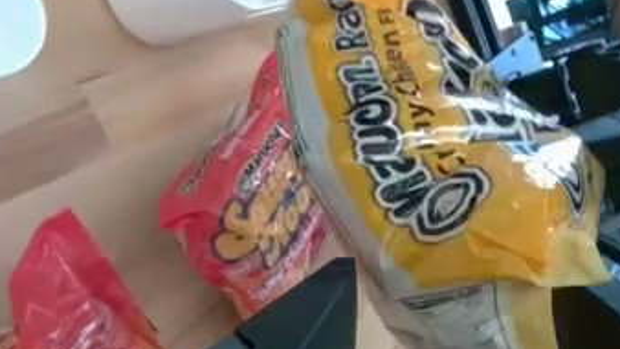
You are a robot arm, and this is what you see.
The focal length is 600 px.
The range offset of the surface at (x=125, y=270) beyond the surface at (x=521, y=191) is nineteen centimetres.
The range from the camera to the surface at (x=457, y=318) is twelve centimetres.
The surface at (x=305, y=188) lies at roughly thirty-four centimetres from the camera.
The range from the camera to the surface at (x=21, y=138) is twenty-nine centimetres.
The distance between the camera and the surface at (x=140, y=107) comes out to thirty-four centimetres.
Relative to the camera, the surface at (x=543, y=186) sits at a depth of twelve centimetres.
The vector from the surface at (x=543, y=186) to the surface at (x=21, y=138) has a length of twenty-four centimetres.
